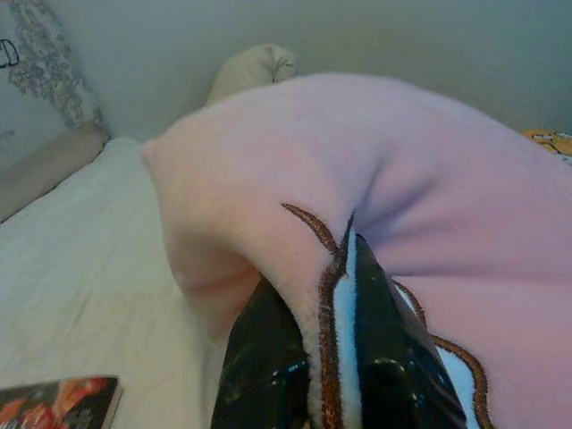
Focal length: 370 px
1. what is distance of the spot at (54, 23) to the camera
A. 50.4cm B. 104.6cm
B. 104.6cm
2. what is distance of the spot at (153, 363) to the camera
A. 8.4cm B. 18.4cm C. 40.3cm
C. 40.3cm
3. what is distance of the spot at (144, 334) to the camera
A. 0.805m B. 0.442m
B. 0.442m
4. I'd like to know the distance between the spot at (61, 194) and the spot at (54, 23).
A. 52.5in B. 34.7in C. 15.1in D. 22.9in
D. 22.9in
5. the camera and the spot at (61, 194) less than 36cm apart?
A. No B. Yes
A. No
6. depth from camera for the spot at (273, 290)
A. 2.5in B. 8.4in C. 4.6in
A. 2.5in
